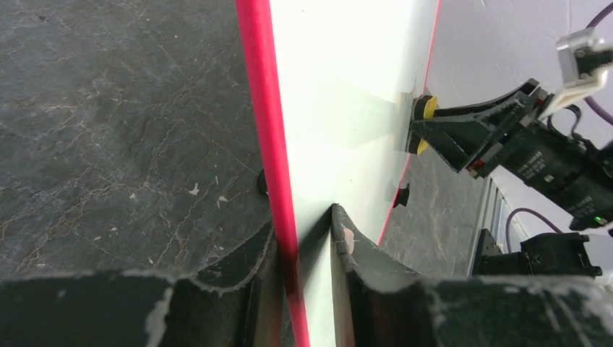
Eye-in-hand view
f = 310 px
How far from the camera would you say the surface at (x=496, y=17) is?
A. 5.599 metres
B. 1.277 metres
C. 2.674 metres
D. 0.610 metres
D.

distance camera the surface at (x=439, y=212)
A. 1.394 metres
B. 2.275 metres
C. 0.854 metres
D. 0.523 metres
D.

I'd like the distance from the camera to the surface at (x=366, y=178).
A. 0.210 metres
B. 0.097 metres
A.

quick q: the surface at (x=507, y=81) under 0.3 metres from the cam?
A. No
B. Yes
A.

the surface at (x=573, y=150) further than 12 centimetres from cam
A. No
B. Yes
B.

